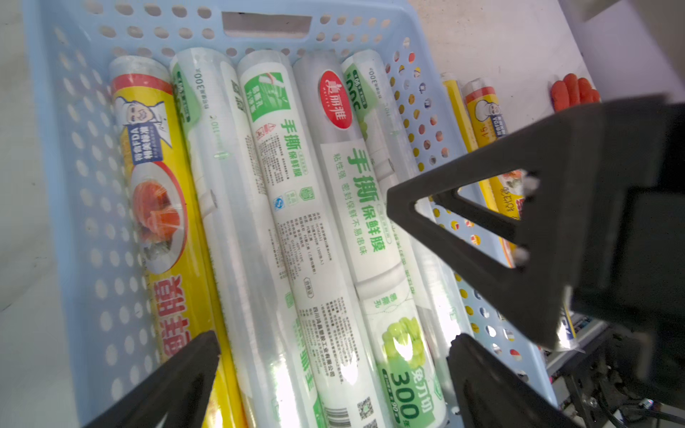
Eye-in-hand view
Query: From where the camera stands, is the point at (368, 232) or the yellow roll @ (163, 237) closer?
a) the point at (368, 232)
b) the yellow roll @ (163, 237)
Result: b
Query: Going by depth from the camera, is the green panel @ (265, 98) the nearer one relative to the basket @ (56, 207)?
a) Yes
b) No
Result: b
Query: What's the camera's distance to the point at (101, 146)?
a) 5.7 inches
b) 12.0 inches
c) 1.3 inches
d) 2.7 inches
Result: a
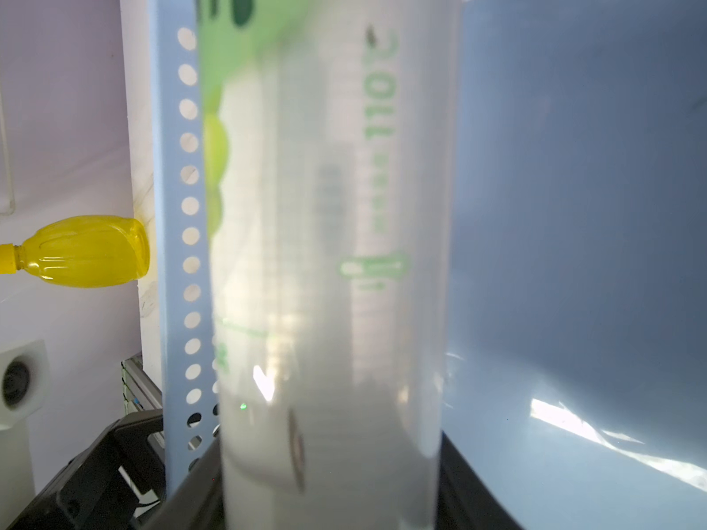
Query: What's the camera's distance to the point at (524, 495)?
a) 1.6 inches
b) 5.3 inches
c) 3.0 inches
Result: b
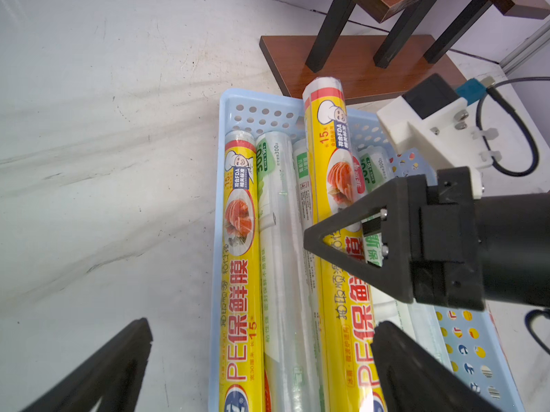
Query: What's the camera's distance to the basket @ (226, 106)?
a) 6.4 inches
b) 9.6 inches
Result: b
